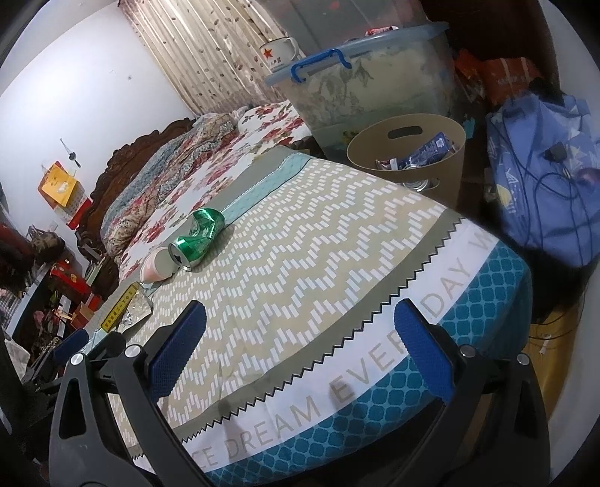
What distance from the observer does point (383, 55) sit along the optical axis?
32.0cm

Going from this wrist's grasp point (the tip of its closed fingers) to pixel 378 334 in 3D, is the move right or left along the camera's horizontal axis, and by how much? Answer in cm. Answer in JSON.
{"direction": "right", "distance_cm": 5.8}

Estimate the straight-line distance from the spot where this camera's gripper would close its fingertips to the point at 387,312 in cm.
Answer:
7.8

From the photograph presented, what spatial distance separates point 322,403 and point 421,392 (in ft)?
0.232

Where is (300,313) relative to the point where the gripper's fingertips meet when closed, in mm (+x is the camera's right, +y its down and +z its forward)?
(-1, 29, 74)

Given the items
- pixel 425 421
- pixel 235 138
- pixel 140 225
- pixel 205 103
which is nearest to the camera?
pixel 425 421

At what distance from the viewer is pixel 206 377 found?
7.62 inches

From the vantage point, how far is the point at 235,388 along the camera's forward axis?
172 millimetres

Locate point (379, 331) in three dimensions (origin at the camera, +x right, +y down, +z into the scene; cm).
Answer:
(6.0, 6.8, 15.8)

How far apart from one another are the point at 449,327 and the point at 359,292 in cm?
8.3

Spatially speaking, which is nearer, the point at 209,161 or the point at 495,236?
the point at 495,236

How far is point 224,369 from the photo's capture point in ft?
0.627

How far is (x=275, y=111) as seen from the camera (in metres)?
1.330

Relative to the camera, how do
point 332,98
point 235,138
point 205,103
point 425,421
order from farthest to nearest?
point 205,103 > point 235,138 > point 332,98 > point 425,421

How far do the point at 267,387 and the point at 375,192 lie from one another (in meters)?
0.234

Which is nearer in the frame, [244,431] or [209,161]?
[244,431]

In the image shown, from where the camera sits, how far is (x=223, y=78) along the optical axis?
142.2 cm

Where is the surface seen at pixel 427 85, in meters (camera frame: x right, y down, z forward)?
(0.259, -0.315, 0.338)

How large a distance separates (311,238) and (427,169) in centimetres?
18.4

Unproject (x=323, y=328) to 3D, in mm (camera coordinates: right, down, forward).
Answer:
(19, 73, 183)

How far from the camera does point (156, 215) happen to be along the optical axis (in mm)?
1191

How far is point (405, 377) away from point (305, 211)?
0.238m

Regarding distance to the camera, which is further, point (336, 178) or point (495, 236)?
point (336, 178)

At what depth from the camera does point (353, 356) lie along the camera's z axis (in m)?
0.154

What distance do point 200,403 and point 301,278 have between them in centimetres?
17.0

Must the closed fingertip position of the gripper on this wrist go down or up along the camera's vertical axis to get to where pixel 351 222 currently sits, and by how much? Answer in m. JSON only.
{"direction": "up", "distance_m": 0.057}

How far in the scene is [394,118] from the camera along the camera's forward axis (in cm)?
40.4
